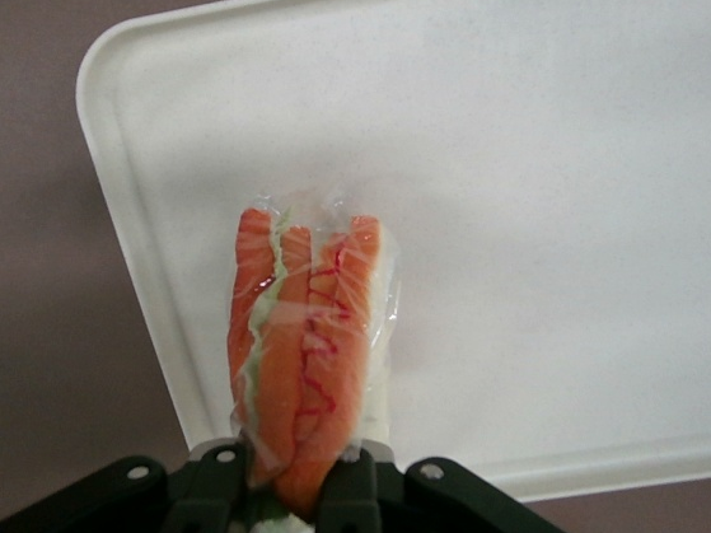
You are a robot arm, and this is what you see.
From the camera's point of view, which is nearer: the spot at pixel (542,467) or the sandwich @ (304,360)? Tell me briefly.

I'd say the sandwich @ (304,360).

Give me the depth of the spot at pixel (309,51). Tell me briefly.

204 millimeters.

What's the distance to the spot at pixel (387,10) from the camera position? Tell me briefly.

Roughly 200 millimeters from the viewpoint.

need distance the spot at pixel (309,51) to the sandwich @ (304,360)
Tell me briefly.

Somewhere around 139 millimeters.

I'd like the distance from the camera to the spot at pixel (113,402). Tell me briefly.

Roughly 261 millimeters from the viewpoint.

